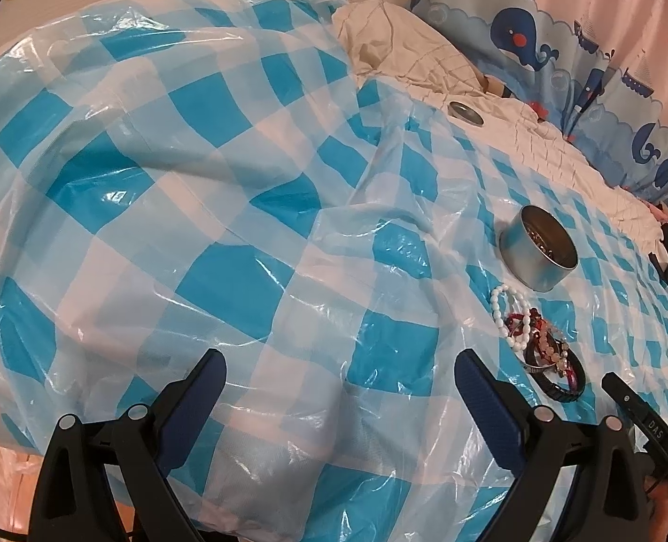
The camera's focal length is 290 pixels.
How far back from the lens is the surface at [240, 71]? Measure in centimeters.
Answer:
19.5 centimeters
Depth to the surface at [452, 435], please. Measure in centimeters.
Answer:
14.6 centimeters
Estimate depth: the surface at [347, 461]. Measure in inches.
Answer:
5.3 inches
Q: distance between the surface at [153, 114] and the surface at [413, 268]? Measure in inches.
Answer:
9.3 inches
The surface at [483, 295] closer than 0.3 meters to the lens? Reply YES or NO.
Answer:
YES
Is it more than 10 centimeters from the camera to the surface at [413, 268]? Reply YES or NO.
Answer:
YES
